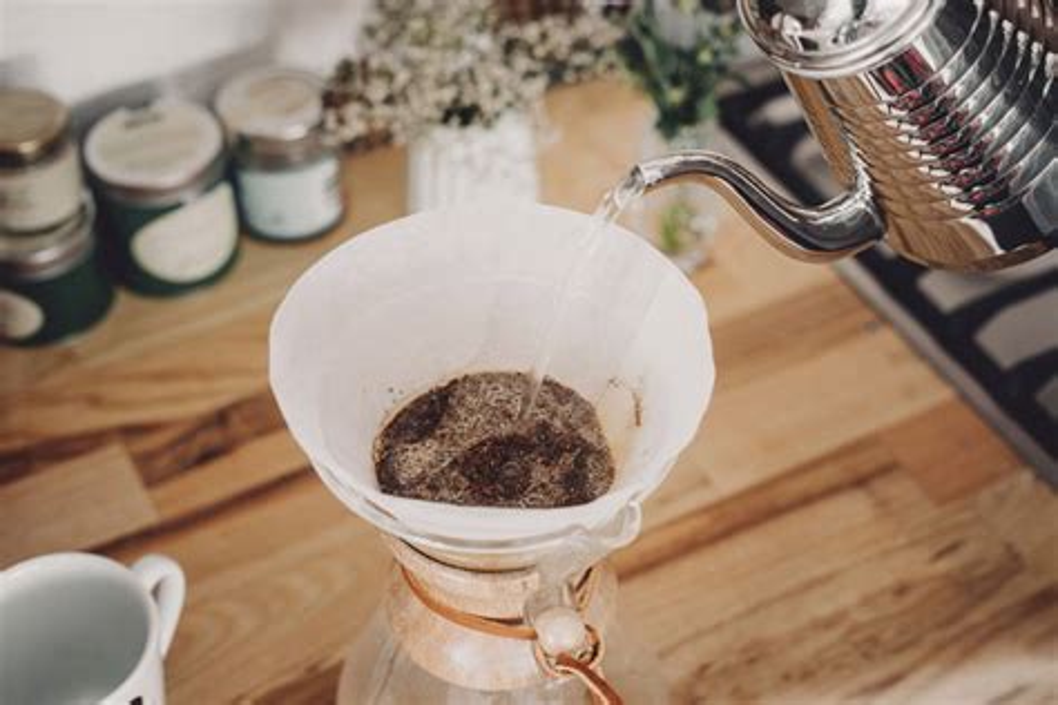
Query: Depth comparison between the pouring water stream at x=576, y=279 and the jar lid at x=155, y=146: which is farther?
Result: Probably the jar lid.
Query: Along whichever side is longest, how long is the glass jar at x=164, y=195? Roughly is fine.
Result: Around 9 cm long.
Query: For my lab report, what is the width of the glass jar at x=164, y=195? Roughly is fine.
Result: About 6 cm across.
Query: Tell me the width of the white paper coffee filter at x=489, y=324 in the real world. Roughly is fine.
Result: 17 cm or so.
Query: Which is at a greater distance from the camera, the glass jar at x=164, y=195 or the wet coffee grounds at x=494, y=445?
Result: Probably the glass jar.
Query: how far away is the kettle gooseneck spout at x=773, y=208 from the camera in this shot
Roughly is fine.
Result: Around 79 cm.
